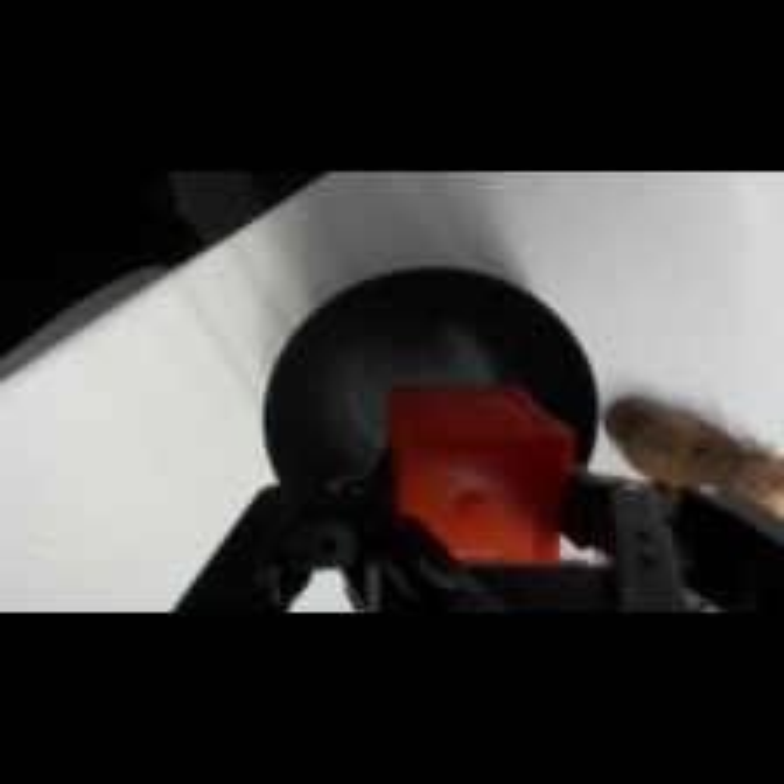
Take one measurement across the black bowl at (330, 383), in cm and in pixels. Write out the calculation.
Real size ≈ 15.7 cm
Edges: (272, 388), (586, 359)
Size in pixels = sqrt((586 - 272)^2 + (388 - 359)^2) = 315 px
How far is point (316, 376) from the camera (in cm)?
25.4
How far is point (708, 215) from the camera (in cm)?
23.3
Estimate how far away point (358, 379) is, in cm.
27.6
